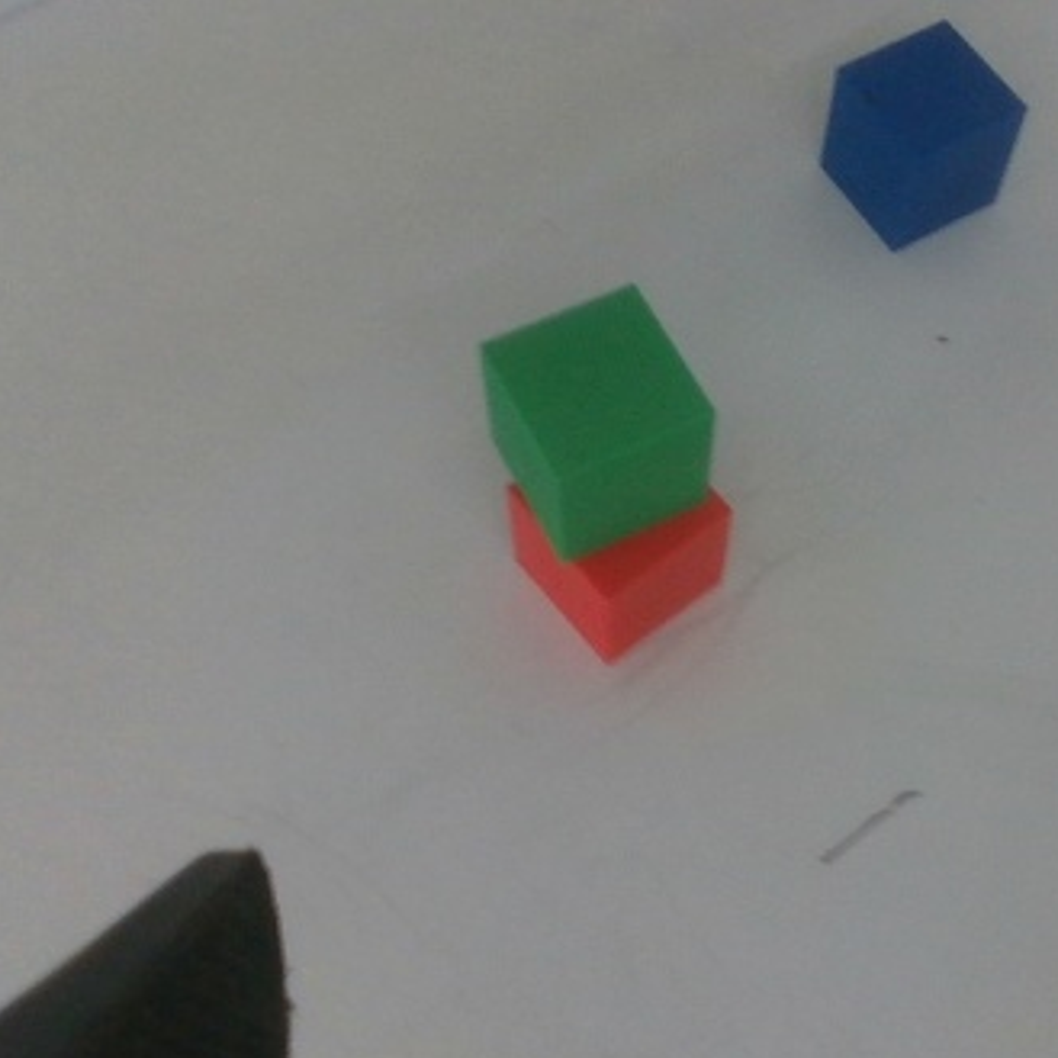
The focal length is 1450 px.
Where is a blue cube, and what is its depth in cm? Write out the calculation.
Position in the image: (924, 114)
Endpoints: (861, 60), (981, 206)
Size in pixels = sqrt((981 - 861)**2 + (206 - 60)**2) = 189 px
True size ~ 7.2 cm
Depth = focal length * true size / size in pixels = 1450 * 7.2 / 189 = 55.2 cm
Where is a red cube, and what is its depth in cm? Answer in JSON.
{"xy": [638, 580], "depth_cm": 43.6}
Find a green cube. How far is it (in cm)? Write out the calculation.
Position in the image: (602, 413)
Endpoints: (555, 315), (646, 525)
Size in pixels = sqrt((646 - 555)**2 + (525 - 315)**2) = 229 px
True size ~ 6.6 cm
Depth = focal length * true size / size in pixels = 1450 * 6.6 / 229 = 41.8 cm
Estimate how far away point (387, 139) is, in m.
0.59
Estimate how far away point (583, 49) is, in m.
0.62
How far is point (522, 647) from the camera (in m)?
0.49
